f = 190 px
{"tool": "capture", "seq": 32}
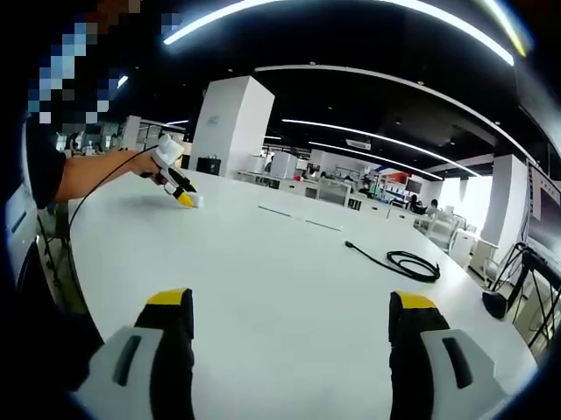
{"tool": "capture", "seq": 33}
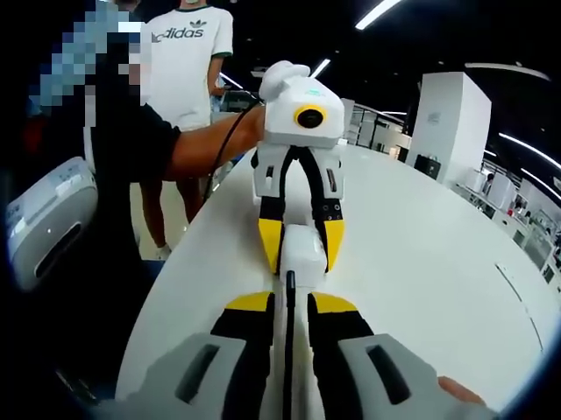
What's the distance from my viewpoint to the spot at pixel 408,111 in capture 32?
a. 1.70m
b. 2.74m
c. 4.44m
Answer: b
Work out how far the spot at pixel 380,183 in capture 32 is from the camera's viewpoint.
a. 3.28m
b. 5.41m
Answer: b
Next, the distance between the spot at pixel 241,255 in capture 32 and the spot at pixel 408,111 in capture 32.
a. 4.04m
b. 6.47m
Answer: a
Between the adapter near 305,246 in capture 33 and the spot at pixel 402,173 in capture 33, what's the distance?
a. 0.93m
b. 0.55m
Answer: a
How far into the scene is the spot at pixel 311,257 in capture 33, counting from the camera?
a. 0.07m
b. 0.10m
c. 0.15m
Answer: c
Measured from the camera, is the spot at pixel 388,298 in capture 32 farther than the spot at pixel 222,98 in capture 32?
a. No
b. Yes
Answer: a
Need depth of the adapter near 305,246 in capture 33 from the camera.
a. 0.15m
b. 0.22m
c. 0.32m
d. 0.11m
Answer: a
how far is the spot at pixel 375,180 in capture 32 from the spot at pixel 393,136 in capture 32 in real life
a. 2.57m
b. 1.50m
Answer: b
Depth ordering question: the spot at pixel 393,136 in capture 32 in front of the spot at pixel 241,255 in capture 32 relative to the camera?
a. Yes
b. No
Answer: b
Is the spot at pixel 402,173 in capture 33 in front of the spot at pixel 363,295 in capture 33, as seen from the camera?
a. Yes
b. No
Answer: b
